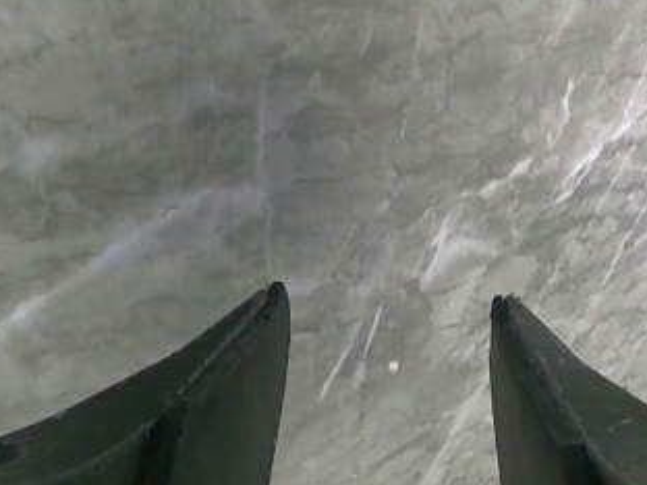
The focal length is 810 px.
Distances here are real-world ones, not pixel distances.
The spot at 596,32 is how far from the spot at 229,415? Tell me briefly.

Around 0.158 metres.

Say which is nearer to the lens: the spot at 529,465 or the spot at 596,32. Answer in a sentence.

The spot at 529,465 sits closer.

Is the distance from the camera to the spot at 129,428 greater than the distance to the spot at 318,465?

No.

Where along the depth axis is the spot at 473,3, counting from the camera? Answer in a sentence.

The camera is 0.193 metres from the spot at 473,3.

From this vantage point, how far off is the spot at 229,415? Answer in a sentence.

I'd estimate 0.108 metres.

how far away is the spot at 529,465 from the spot at 129,428
Tell me briefly.

Roughly 0.047 metres.

Please report the distance between the lens and the spot at 625,282. Answer in a sentence.

It's 0.261 metres away.

